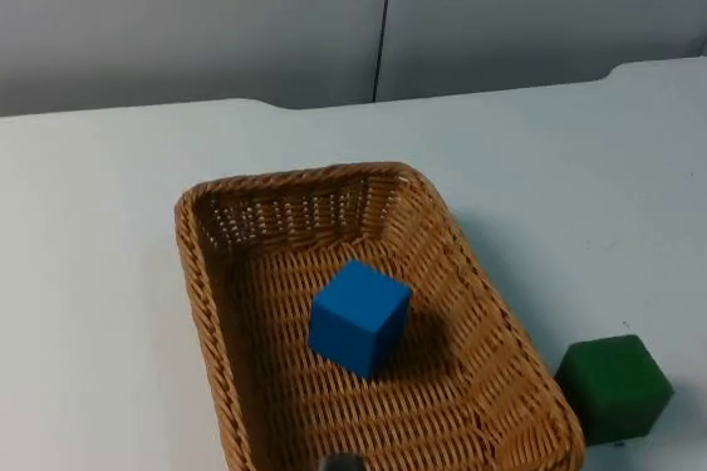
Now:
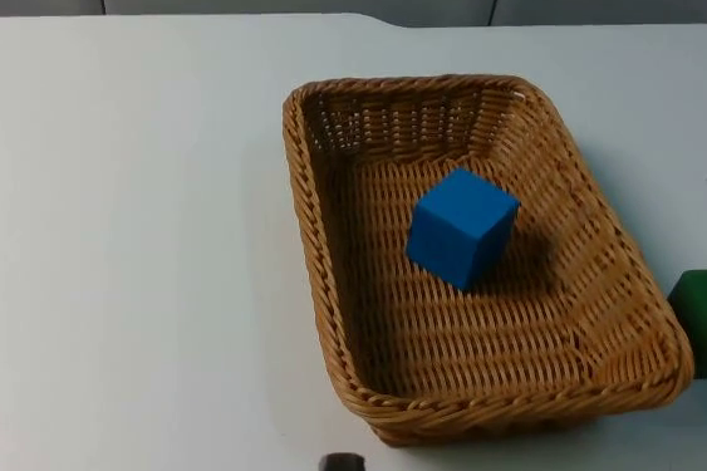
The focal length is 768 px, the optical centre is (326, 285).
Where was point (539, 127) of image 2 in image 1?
[424, 210]
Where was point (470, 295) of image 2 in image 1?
[374, 382]
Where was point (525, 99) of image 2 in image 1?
[409, 184]
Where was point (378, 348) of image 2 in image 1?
[287, 449]
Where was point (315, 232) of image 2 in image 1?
[214, 342]
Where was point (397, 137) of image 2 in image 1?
[291, 227]
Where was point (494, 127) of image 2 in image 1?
[383, 210]
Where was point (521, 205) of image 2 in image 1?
[416, 286]
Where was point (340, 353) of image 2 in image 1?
[246, 470]
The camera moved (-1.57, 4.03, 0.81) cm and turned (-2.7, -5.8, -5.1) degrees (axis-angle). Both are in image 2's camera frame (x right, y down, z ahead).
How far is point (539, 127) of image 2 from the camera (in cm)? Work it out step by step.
In image 1: (424, 210)
Lens distortion: small
Without the rotation = (424, 210) rotated by (2.7, 5.8, 5.1) degrees = (513, 184)
Disparity in y = 184 - 127 = 57 px
Pixels from centre = 184 - 285 = -101 px
Depth = (focal length · move down - pixels from centre · move ahead) / disparity = (768 · 4.03 - (-101) · 0.81) / 57 = (3095.04 - (-81.81)) / 57 = 3176.85 / 57 = 55.7 cm
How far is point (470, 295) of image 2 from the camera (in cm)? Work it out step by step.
In image 1: (374, 382)
Lens distortion: small
Without the rotation = (374, 382) rotated by (2.7, 5.8, 5.1) degrees = (445, 354)
Disparity in y = 354 - 295 = 59 px
Pixels from centre = 354 - 285 = 69 px
Depth = (focal length · move down - pixels from centre · move ahead) / disparity = (768 · 4.03 - 69 · 0.81) / 59 = (3095.04 - 55.89) / 59 = 3039.15 / 59 = 51.5 cm
